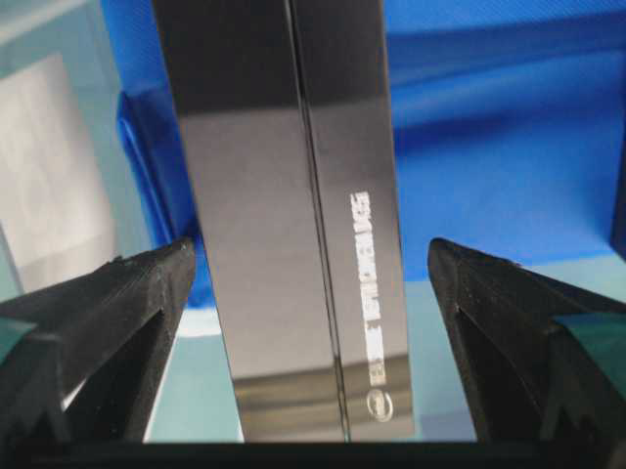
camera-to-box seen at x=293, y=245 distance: 16.8 centimeters.
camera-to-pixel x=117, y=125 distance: 22.4 centimeters.
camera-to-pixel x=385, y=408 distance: 19.4 centimeters.
